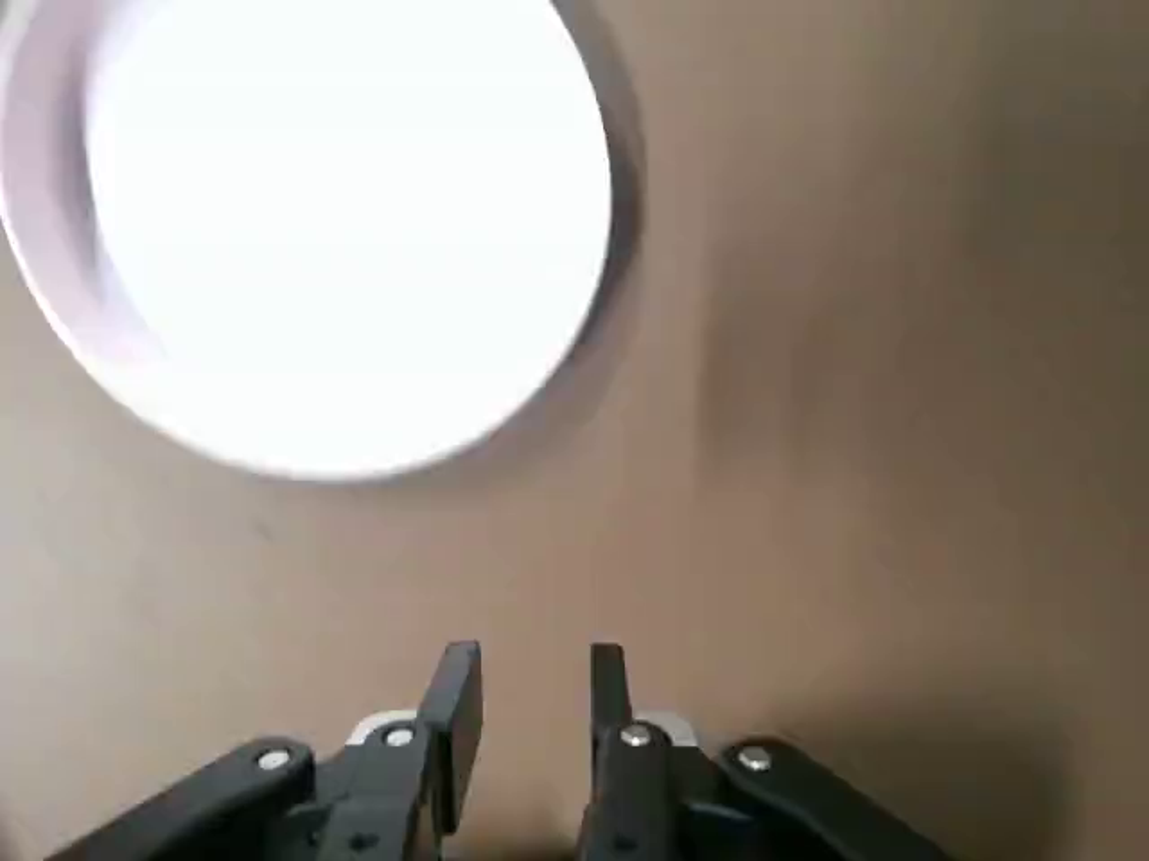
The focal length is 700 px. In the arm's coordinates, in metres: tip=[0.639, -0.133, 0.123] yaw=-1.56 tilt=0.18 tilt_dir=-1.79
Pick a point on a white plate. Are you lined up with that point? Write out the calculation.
White plate: pixel (349, 214)
Where the gripper would land: (502, 528)
Error right in the image ≈ -0.050 m
Error up in the image ≈ 0.117 m
Image right, in the arm's axes = (cos(yaw), sin(yaw)) = (cos(-1.56), sin(-1.56)) = (0.011, -1.000)
Image up, in the arm's axes = (-sin(yaw), cos(yaw)) = (1.000, 0.011)
Move = error right · image right + error up · image up = -0.050 · (0.011, -1.000) + 0.117 · (1.000, 0.011) = (0.116, 0.051) m
Goal = tip + move = (0.639, -0.133) + (0.116, 0.051) = (0.755, -0.082) m
Distance to move = √(0.116² + 0.051²) = 0.127 m
Lined up (within 0.02 m)? 0.127 ≥ 0.02, so no
